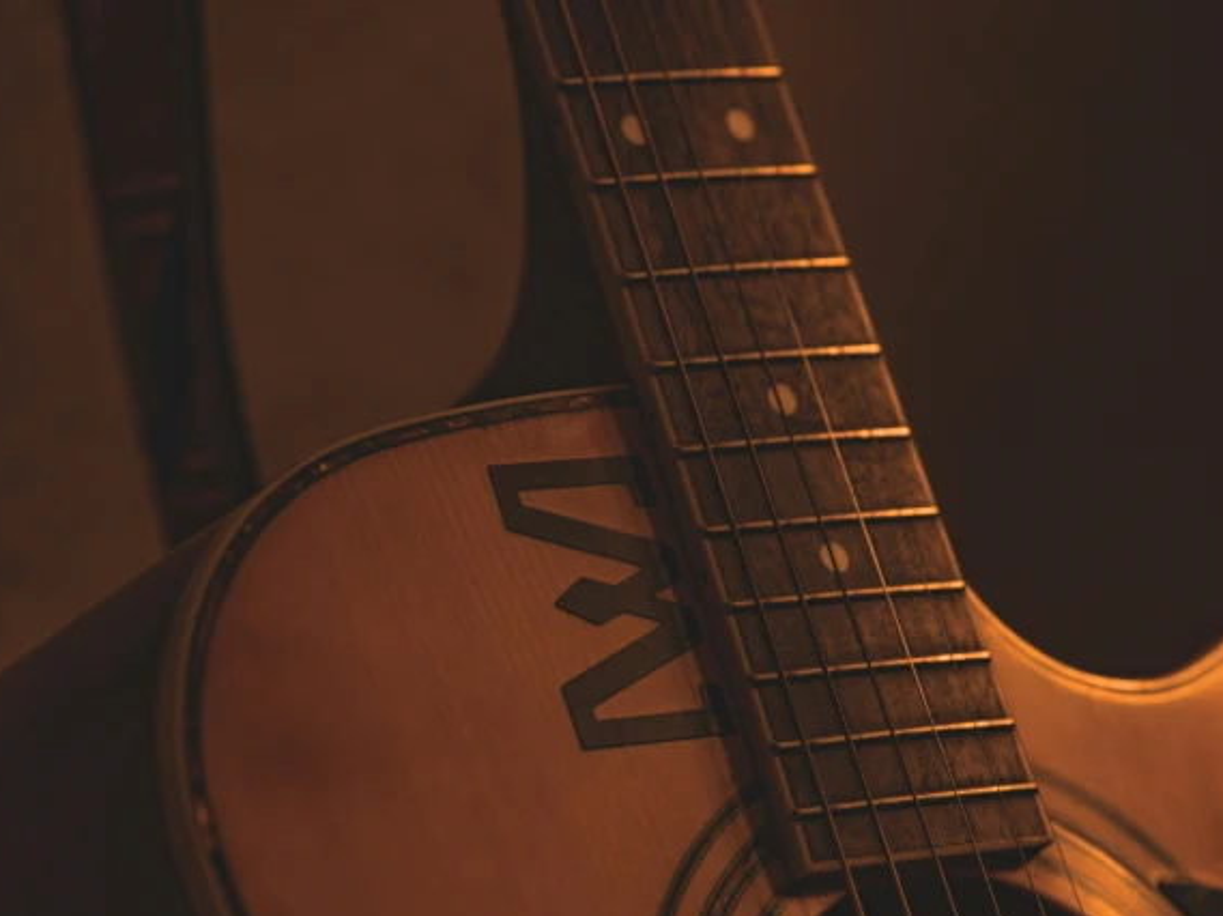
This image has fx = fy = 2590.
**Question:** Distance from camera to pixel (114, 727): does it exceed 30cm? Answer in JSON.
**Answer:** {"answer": true}

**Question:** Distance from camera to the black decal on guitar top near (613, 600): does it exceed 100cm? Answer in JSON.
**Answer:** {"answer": false}

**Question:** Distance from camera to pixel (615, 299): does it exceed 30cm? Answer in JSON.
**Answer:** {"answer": true}

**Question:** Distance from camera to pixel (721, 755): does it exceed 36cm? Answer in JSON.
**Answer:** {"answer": true}

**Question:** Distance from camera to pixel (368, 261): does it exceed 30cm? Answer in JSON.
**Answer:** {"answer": true}

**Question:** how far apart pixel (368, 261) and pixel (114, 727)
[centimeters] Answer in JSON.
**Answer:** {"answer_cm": 24.0}

